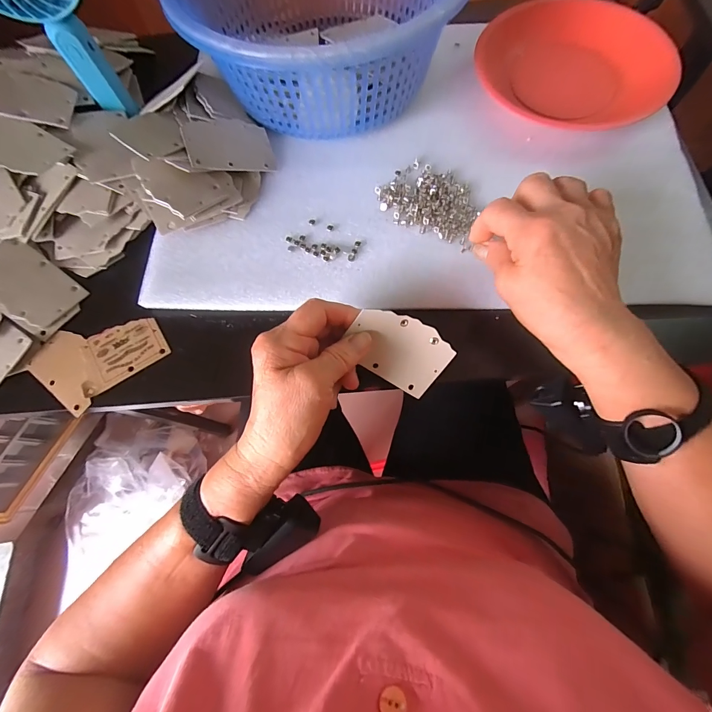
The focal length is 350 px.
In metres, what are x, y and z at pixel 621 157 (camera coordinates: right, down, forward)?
(0.261, -0.195, 0.345)

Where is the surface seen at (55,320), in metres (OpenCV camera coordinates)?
(-0.278, -0.033, 0.325)

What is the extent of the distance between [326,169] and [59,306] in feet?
0.947

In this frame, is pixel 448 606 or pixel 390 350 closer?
pixel 448 606

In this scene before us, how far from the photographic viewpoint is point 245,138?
1.165ft

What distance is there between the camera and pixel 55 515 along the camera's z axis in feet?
3.099

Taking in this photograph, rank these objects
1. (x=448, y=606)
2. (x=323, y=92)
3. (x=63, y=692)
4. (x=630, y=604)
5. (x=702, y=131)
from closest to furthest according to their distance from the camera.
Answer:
(x=448, y=606) < (x=63, y=692) < (x=323, y=92) < (x=630, y=604) < (x=702, y=131)

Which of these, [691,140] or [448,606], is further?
[691,140]

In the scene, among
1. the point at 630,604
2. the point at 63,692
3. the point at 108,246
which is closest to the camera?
the point at 63,692

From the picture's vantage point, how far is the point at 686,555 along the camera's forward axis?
23.6cm

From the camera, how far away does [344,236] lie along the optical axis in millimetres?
335

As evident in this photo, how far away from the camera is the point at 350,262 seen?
327 mm

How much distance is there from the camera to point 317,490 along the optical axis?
0.421 m

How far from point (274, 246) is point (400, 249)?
12.0 centimetres

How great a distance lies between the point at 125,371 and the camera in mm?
311

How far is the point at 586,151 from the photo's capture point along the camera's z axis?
0.352m

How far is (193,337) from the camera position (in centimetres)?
32.2

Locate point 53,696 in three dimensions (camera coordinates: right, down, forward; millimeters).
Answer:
(-186, 209, 216)

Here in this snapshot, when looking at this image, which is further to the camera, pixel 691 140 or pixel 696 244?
pixel 691 140

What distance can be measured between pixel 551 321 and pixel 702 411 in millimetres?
102

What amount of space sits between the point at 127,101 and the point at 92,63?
40 mm

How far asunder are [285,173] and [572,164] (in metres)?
0.290

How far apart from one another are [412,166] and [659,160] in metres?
0.237
